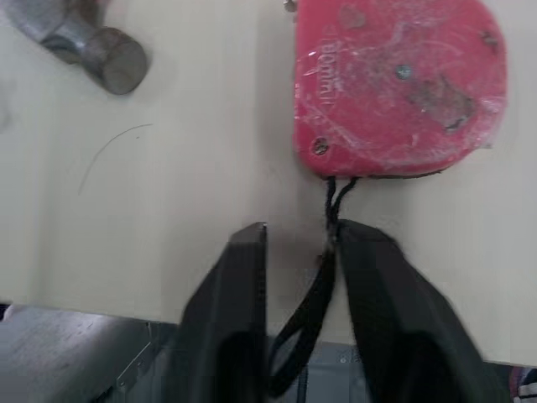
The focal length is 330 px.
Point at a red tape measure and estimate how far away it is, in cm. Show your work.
Pixel: (394, 85)
Edge pixels: (294, 88), (507, 88)
Apparent span = 507 - 294 = 213 px
True span ~ 5.6 cm
Depth = focal length * true span / apparent span = 330 * 5.6 / 213 = 8.7 cm
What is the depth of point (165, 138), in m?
0.117
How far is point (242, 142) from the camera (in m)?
0.113
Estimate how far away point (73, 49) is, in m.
0.112
